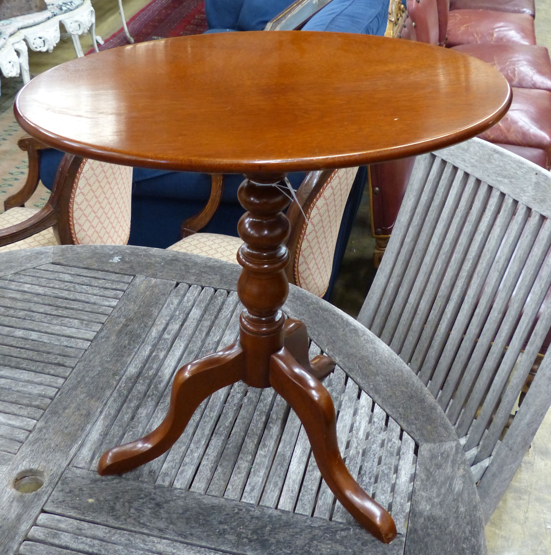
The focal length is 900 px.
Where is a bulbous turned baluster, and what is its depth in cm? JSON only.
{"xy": [262, 274], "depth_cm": 132.2}
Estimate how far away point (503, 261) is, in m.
1.55
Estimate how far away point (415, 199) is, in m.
1.74
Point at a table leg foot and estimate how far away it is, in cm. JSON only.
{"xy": [326, 442], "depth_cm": 129.3}
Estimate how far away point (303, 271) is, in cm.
214.8
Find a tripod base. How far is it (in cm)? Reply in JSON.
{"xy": [293, 390], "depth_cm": 134.7}
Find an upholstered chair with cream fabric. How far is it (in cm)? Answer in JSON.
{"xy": [303, 231], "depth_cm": 205.7}
